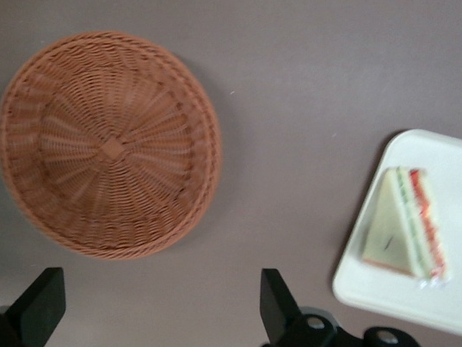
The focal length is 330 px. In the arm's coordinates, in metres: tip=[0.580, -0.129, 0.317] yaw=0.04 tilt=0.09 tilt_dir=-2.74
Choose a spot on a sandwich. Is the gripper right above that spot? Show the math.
Sandwich: pixel (407, 231)
Where the gripper would land: (198, 164)
Error right in the picture ≈ 0.259 m
Error up in the picture ≈ -0.077 m
Picture right, in the arm's axes = (cos(yaw), sin(yaw)) = (cos(0.04), sin(0.04)) = (0.999, 0.040)
Picture up, in the arm's axes = (-sin(yaw), cos(yaw)) = (-0.040, 0.999)
Move = error right × picture right + error up × picture up = 0.259 × (0.999, 0.040) + (-0.077) × (-0.040, 0.999) = (0.262, -0.067) m
Goal = tip + move = (0.580, -0.129) + (0.262, -0.067) = (0.842, -0.196) m
Distance to move = √(0.262² + (-0.067)²) = 0.270 m
Lined up (within 0.02 m)? 0.270 ≥ 0.02, so no
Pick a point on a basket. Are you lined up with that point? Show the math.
Basket: pixel (110, 145)
Where the gripper would land: (198, 164)
Error right in the picture ≈ -0.121 m
Error up in the picture ≈ 0.022 m
Picture right, in the arm's axes = (cos(yaw), sin(yaw)) = (cos(0.04), sin(0.04)) = (0.999, 0.040)
Picture up, in the arm's axes = (-sin(yaw), cos(yaw)) = (-0.040, 0.999)
Move = error right × picture right + error up × picture up = -0.121 × (0.999, 0.040) + 0.022 × (-0.040, 0.999) = (-0.122, 0.017) m
Goal = tip + move = (0.580, -0.129) + (-0.122, 0.017) = (0.458, -0.112) m
Distance to move = √((-0.122)² + 0.017²) = 0.123 m
Lined up (within 0.02 m)? 0.123 ≥ 0.02, so no
